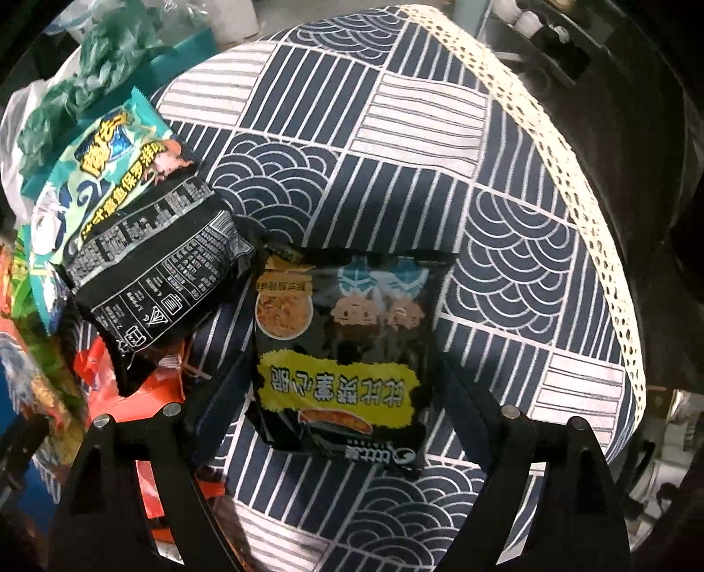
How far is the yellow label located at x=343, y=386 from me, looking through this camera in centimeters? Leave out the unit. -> 9.9
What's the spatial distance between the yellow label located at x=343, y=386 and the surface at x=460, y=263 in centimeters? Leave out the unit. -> 8.2
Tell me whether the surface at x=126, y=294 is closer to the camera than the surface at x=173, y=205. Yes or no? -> Yes
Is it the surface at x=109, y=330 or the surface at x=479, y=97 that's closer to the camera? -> surface at x=109, y=330
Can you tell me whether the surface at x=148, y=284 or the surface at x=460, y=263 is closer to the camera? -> surface at x=148, y=284
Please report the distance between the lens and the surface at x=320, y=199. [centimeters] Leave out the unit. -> 13.7
